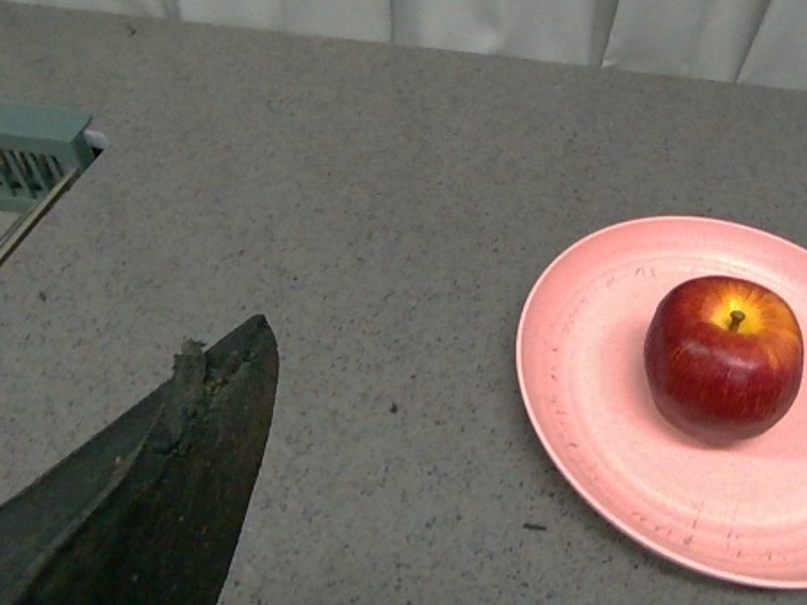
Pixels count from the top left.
the plate at pixel x=797, y=506 depth estimate - 348 millimetres
the apple depth estimate - 331 millimetres
object width the apple - 74 millimetres
the apple at pixel x=722, y=352 distance from the plate at pixel x=797, y=506 - 92 millimetres
